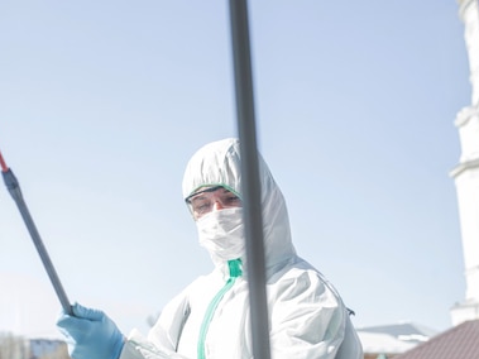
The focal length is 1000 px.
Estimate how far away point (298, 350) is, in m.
2.240
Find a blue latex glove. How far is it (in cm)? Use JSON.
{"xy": [91, 336], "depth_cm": 226.1}
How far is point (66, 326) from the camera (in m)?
2.282
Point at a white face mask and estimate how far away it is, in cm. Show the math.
Pixel: (223, 233)
Edge pixels: (216, 210), (229, 259)
Size in pixels = √((229 − 216)² + (259 − 210)²) = 51 px
Physical size ≈ 13.0 cm
Distance = focal length × physical size ÷ size in pixels = 1000 × 13.0 ÷ 51 = 254.9 cm
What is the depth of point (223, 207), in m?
2.557
